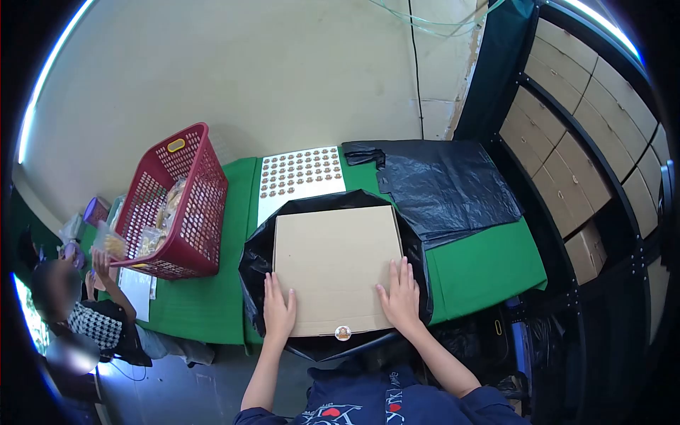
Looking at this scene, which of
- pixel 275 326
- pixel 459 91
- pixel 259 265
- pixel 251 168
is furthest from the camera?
pixel 251 168

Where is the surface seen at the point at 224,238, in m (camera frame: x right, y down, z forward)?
(-0.461, 0.087, 0.751)

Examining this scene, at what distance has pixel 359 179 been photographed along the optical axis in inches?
34.89

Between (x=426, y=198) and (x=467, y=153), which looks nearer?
(x=426, y=198)

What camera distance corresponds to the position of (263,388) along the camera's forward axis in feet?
1.010

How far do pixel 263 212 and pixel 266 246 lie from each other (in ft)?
0.971

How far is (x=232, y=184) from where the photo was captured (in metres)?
0.908

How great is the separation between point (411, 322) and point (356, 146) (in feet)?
2.619

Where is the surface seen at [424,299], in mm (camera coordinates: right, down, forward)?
(179, 187, 433)

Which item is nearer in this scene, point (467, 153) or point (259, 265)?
point (259, 265)

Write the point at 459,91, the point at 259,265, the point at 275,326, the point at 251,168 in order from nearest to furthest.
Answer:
the point at 275,326, the point at 259,265, the point at 459,91, the point at 251,168

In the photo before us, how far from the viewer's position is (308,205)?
62.6 centimetres

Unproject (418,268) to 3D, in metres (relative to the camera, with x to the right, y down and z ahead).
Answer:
(0.180, 0.127, 0.496)

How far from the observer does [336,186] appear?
864mm

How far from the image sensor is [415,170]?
2.901ft

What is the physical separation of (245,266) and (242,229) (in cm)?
26.6

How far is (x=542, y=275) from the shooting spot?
581 mm

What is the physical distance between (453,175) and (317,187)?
605mm

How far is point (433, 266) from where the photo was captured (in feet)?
2.227

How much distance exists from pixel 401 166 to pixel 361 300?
631 mm

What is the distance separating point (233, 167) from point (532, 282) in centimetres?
143.8

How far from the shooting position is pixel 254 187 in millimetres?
876

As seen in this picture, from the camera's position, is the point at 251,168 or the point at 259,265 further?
the point at 251,168
